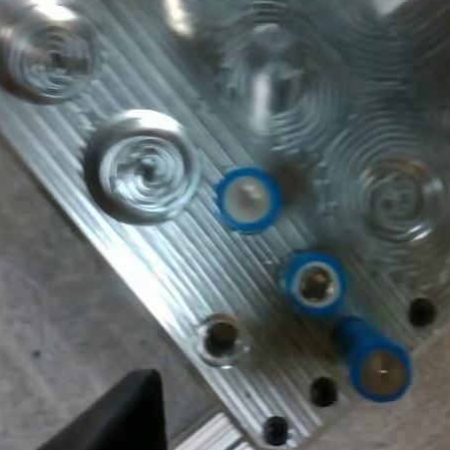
What gripper opening do I need for the blue cylinder at column 379, row 362?

Somewhere near 1.9 cm.

So how far away from us is the blue cylinder at column 379, row 362 in this picture?

It's 19.5 cm away.

